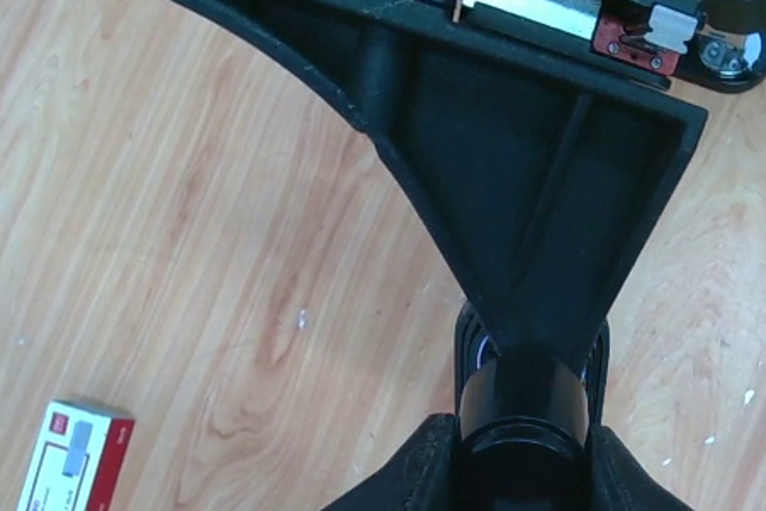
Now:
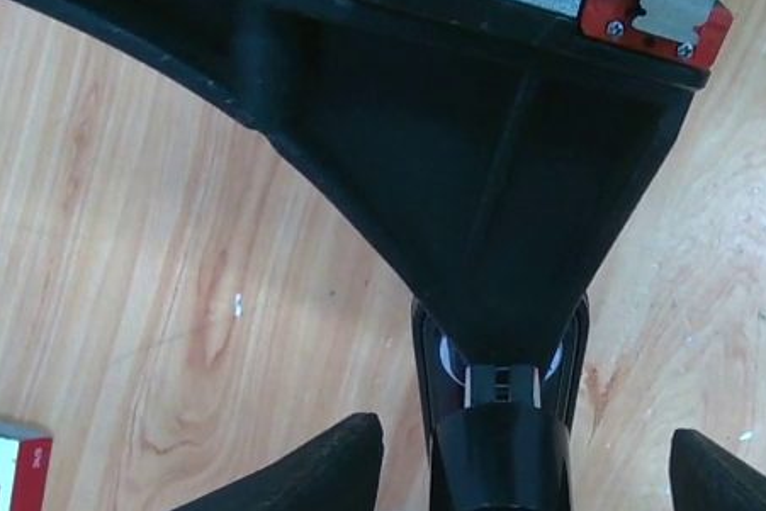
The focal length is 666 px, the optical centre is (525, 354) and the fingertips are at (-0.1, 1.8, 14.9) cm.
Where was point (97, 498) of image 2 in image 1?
[166, 473]
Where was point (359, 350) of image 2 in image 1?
[397, 358]
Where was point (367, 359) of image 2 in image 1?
[403, 365]
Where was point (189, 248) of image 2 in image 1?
[266, 273]
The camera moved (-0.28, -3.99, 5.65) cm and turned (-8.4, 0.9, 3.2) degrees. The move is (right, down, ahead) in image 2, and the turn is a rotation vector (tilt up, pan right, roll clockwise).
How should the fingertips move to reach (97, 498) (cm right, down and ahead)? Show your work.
In image 1: (166, 473)
Lens distortion: small
With the camera's turn undone = (166, 473) rotated by (8.4, -0.9, -3.2) degrees = (163, 395)
Parallax in y = 395 − 498 = -103 px
Pixels from centre = 395 − 354 = 41 px
Depth = (focal length × move down − pixels from centre × move ahead) ÷ parallax = (666 × (-3.99) − 41 × 5.65) ÷ (-103) = (-2657.34 − 231.65) ÷ (-103) = -2888.99 ÷ (-103) = 28.0 cm
Right of the camera ≈ -18.2 cm
Down from the camera ≈ 6.2 cm
Offset = (right, down, depth) − fingertips = (-18.2, 6.2, 28.0) − (-0.1, 1.8, 14.9) = (-18.1, 4.4, 13.1) cm
Between the fingers? no
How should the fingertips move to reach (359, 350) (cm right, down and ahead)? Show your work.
In image 1: (397, 358)
Lens distortion: small
With the camera's turn undone = (397, 358) rotated by (8.4, -0.9, -3.2) degrees = (383, 267)
Parallax in y = 267 − 350 = -83 px
Pixels from centre = 267 − 354 = -87 px
Depth = (focal length × move down − pixels from centre × move ahead) ÷ parallax = (666 × (-3.99) − (-87) × 5.65) ÷ (-83) = (-2657.34 − (-491.55)) ÷ (-83) = -2165.79 ÷ (-83) = 26.1 cm
Right of the camera = (x − centre x) × depth ÷ focal length = (359 − 525) × 26.1 ÷ 666 = -6.5 cm
Down from the camera = (y − centre y) × depth ÷ focal length = (350 − 354) × 26.1 ÷ 666 = -0.2 cm
Offset = (right, down, depth) − fingertips = (-6.5, -0.2, 26.1) − (-0.1, 1.8, 14.9) = (-6.4, -2.0, 11.2) cm
Between the fingers? no
